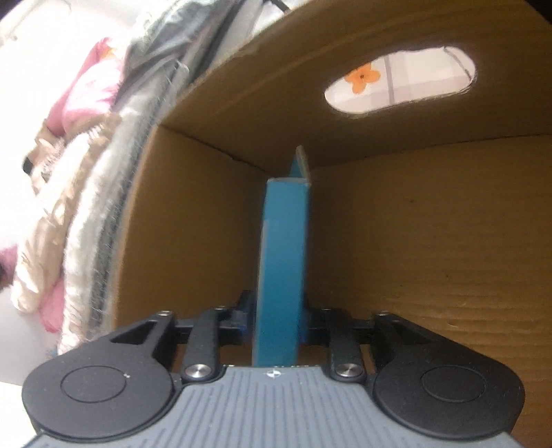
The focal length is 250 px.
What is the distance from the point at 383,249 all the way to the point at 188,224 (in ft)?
0.350

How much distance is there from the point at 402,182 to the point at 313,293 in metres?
0.082

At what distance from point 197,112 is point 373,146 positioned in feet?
0.316

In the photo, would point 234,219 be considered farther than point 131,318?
Yes

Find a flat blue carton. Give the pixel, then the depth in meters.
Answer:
[283,258], 0.090 meters

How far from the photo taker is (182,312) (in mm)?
133

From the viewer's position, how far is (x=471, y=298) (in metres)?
0.090

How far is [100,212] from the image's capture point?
34.9 centimetres

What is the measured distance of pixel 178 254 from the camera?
13.3cm

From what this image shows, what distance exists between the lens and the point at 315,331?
0.083 m

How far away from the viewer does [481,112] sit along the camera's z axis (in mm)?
79

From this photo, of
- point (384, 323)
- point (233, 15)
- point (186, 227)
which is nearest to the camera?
point (384, 323)

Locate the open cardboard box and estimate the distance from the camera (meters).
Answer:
(414, 241), 0.115 meters

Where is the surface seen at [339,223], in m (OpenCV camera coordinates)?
(0.037, -0.006, 0.147)

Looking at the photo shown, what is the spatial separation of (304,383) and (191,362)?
0.030 metres

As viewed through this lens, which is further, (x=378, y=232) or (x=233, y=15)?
(x=233, y=15)

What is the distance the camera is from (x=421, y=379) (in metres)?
0.049

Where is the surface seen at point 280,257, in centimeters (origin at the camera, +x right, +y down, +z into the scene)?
(0.1, 0.8, 9.0)

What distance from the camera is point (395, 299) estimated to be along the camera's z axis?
0.382ft
